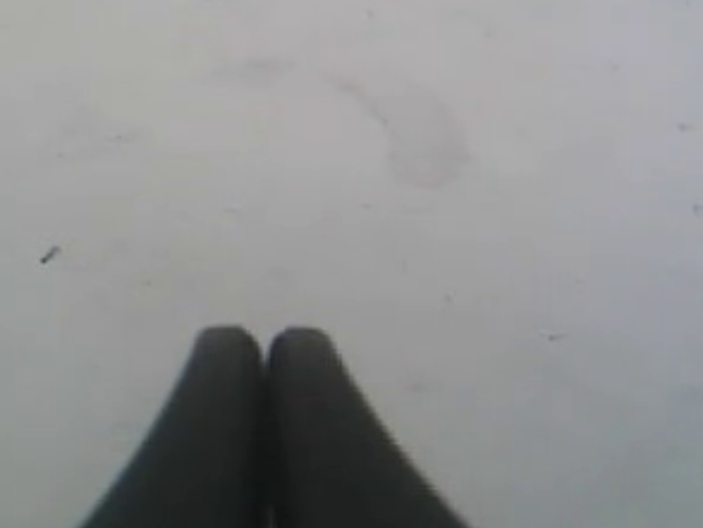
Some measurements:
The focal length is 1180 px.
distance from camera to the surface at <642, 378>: 32.8 centimeters
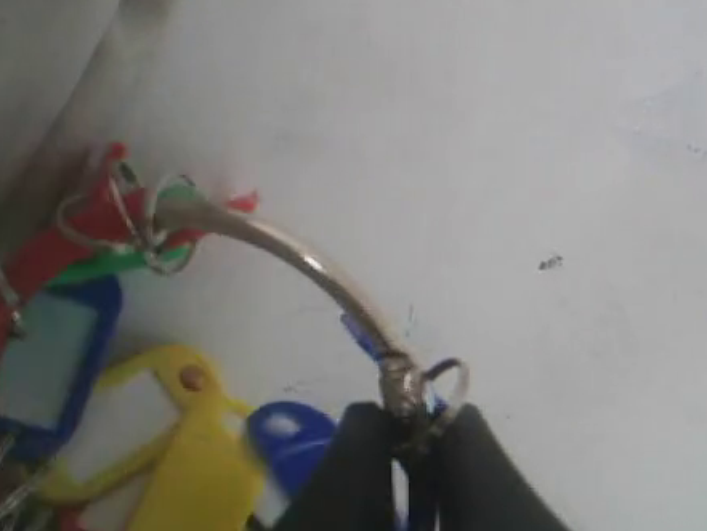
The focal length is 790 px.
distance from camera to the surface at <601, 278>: 22.1 centimeters
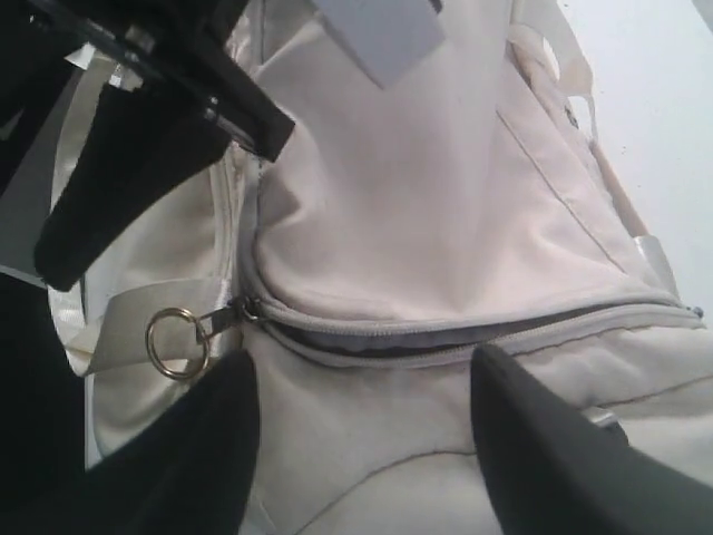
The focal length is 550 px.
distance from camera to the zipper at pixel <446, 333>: 26.7 centimeters
